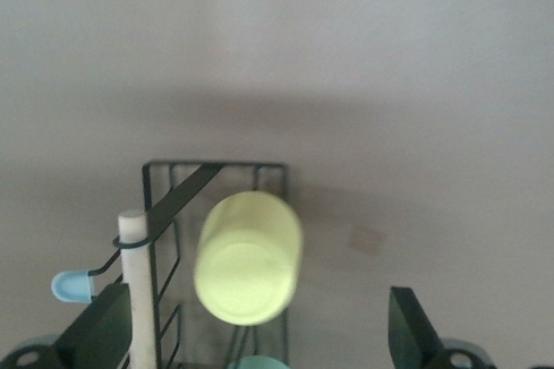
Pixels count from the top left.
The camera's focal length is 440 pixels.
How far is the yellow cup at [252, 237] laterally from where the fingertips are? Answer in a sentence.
To be in line with the yellow cup at [252, 237], the fingertips should slide 1.3 centimeters left.
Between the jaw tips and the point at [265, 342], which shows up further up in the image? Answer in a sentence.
In the image, the jaw tips appear further up.
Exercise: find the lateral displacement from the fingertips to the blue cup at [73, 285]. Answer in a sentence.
The lateral shift required before the jaws line up with the blue cup at [73, 285] is 12.0 centimeters left.
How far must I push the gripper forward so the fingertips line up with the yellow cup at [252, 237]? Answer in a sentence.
The remaining forward travel before the fingers are even with the yellow cup at [252, 237] is 9.5 centimeters.
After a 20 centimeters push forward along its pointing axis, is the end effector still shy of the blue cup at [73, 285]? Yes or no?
no
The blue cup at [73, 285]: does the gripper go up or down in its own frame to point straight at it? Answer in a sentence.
In the gripper frame, pointing straight at the blue cup at [73, 285] requires the gripper to move down.
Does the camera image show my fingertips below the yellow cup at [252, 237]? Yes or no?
Yes.
